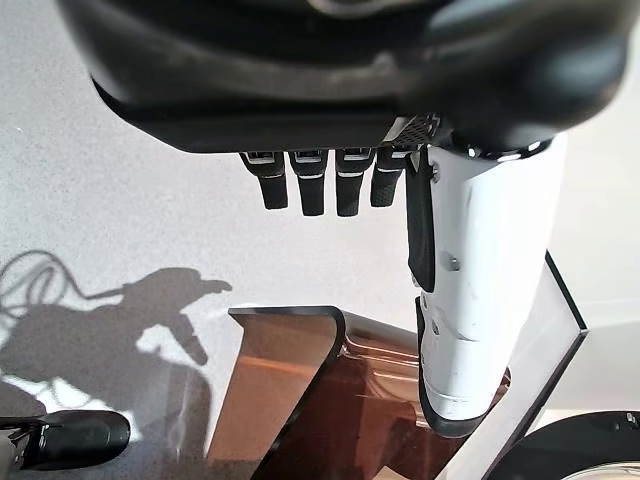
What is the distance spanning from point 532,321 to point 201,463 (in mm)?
1261

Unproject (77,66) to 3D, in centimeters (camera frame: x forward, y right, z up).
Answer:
(55.8, -43.7, 29.6)

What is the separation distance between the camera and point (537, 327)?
1.259m

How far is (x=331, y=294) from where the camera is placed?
2.308 ft

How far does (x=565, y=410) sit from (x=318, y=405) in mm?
1126

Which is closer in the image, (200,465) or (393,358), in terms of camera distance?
(393,358)

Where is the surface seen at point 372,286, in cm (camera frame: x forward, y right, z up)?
(78.0, 11.0, -12.5)

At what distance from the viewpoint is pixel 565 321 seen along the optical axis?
4.630 feet

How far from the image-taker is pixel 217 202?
0.621 meters

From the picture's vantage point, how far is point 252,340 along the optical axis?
0.567 meters

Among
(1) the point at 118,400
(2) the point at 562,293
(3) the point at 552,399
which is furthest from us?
(2) the point at 562,293

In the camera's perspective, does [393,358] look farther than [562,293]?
No

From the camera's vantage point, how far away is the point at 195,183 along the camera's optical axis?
60.8 centimetres

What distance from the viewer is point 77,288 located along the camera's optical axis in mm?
451

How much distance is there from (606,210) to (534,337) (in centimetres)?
57.9

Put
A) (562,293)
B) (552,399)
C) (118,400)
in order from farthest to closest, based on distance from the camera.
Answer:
(562,293) → (552,399) → (118,400)

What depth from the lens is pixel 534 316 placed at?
127.3 centimetres

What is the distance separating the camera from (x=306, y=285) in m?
0.672

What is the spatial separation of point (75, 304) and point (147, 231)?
144 millimetres

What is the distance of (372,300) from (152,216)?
19.59 inches

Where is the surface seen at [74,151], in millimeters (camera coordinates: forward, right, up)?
(509, -402, 134)

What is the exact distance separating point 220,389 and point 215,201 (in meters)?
0.333

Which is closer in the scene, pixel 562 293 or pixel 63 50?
pixel 63 50
